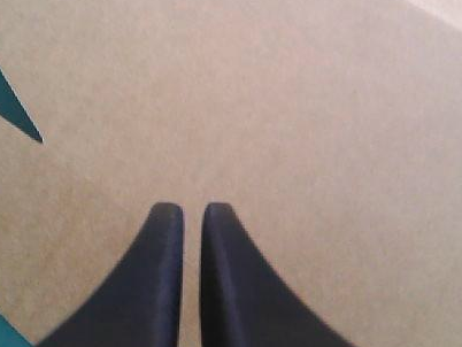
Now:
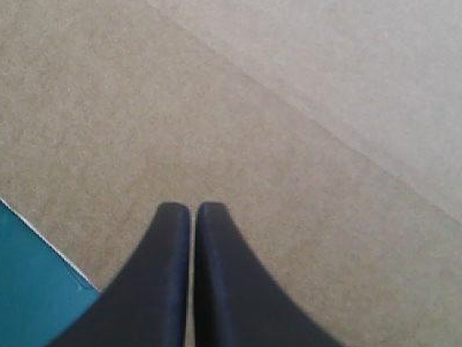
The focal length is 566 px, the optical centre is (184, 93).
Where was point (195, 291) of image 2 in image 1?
on the gripper
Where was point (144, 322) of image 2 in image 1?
on the gripper
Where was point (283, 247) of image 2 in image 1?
out of view
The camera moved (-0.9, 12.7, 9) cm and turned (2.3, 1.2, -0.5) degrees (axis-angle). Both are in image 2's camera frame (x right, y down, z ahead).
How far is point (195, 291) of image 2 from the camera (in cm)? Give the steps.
Match in image 1: it moves with the camera, so can't triangulate
Estimated depth ≈ 10.7 cm
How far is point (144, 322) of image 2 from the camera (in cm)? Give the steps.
Match in image 1: it moves with the camera, so can't triangulate
Estimated depth ≈ 7.5 cm
